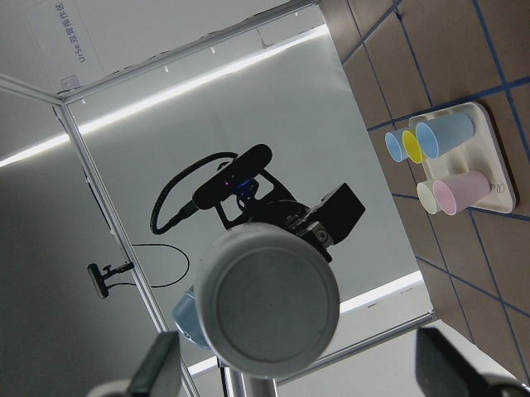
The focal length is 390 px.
Sorting the image centre and the light blue cup at 440,134 by x ascending, which comes first, the centre or the object? -> the centre
To reach the light blue cup at 440,134 from the image centre, should the gripper move towards or away from the image's right edge? -> towards
